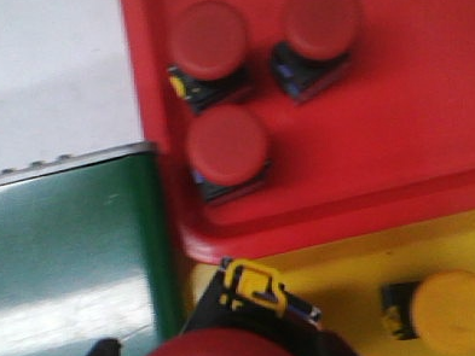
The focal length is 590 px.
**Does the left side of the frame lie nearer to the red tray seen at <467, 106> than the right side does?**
no

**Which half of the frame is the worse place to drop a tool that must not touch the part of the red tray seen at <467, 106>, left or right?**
right

